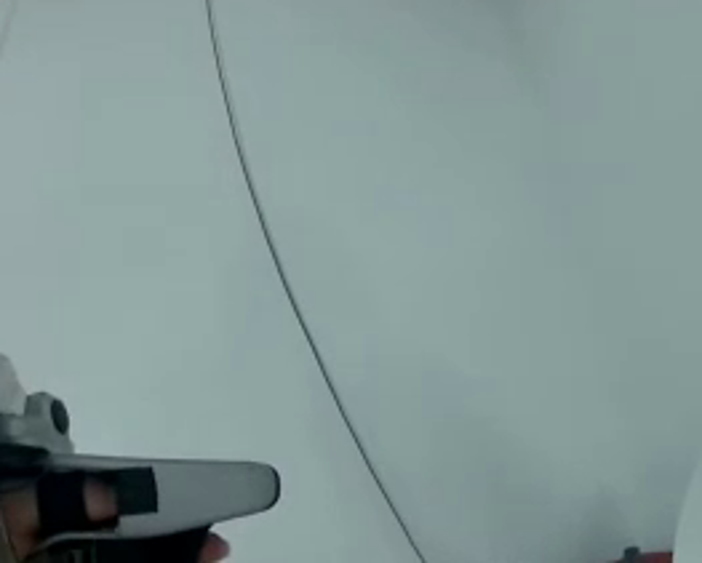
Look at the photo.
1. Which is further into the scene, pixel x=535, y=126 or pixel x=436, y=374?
pixel x=535, y=126
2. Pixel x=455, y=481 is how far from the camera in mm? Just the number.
774
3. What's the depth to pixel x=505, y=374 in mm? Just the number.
842
